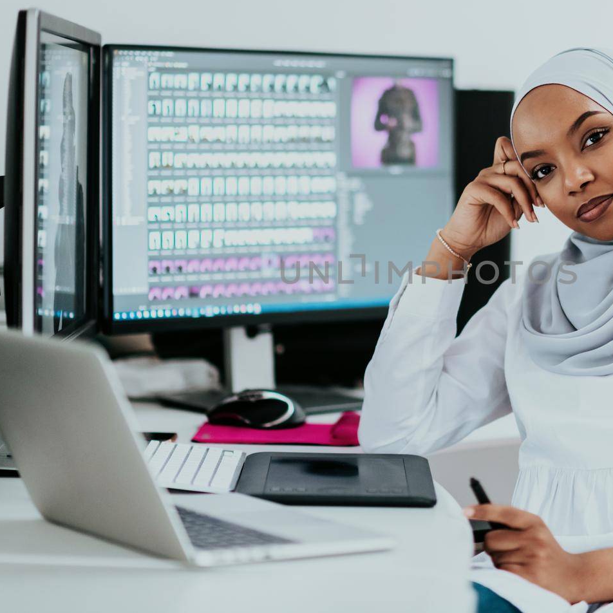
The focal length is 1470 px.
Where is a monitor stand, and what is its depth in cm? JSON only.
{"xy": [261, 374], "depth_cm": 239.3}
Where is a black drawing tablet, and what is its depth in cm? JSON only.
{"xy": [339, 478], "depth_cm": 166.5}
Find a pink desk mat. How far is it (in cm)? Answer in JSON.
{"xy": [285, 437], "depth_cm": 206.5}
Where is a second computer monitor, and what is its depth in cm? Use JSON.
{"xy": [268, 181], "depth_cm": 231.6}
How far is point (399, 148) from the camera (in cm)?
239.1
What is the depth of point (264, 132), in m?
2.306
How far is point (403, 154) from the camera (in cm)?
239.7
